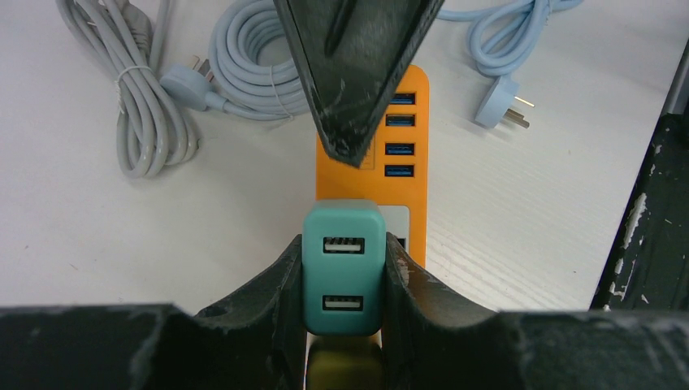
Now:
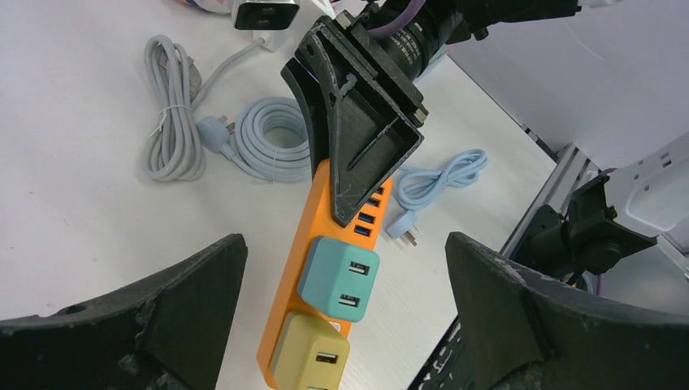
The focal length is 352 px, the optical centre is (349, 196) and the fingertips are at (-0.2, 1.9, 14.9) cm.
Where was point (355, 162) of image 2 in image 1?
[338, 30]
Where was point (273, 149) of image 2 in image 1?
[265, 72]
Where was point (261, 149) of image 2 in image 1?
[250, 79]
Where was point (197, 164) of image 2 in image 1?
[182, 136]
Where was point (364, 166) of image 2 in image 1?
[365, 31]
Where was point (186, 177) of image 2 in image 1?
[177, 159]
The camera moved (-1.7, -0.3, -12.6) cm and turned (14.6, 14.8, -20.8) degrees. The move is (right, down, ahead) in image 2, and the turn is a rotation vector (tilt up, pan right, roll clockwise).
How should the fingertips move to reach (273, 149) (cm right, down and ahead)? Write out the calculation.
Match in image 1: (265, 72)
Lens distortion: small
Corrected for the turn = (265, 72) rotated by (-14.6, -14.8, 20.8) degrees = (208, 121)
Shift in x = 208 − 273 = -65 px
Pixels from centre = 208 − 349 = -141 px
Depth = (focal length × move right − pixels from centre × move ahead) ÷ shift = (352 × (-1.7) − (-141) × (-12.6)) ÷ (-65) = (-598.4 − 1776.6) ÷ (-65) = -2375 ÷ (-65) = 36.5 cm
Right of the camera = (x − centre x) × depth ÷ focal length = (273 − 349) × 36.5 ÷ 352 = -7.9 cm
Down from the camera = (y − centre y) × depth ÷ focal length = (149 − 196) × 36.5 ÷ 352 = -4.9 cm
From the fingertips = (right, down, depth) − fingertips = (-7.9, -4.9, 36.5) − (-0.2, 1.9, 14.9) = (-7.7, -6.8, 21.6) cm
Between the fingers? no
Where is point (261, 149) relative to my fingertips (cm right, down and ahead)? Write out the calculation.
Match in image 1: (250, 79)
Lens distortion: small
Corrected for the turn = (250, 79) rotated by (-14.6, -14.8, 20.8) degrees = (190, 120)
Shift in x = 190 − 261 = -71 px
Pixels from centre = 190 − 349 = -159 px
Depth = (focal length × move right − pixels from centre × move ahead) ÷ shift = (352 × (-1.7) − (-159) × (-12.6)) ÷ (-71) = (-598.4 − 2003.4) ÷ (-71) = -2601.8 ÷ (-71) = 36.6 cm
Right of the camera ≈ -9.3 cm
Down from the camera ≈ -4.9 cm
From the fingertips = (right, down, depth) − fingertips = (-9.3, -4.9, 36.6) − (-0.2, 1.9, 14.9) = (-9.1, -6.8, 21.7) cm
Between the fingers? no
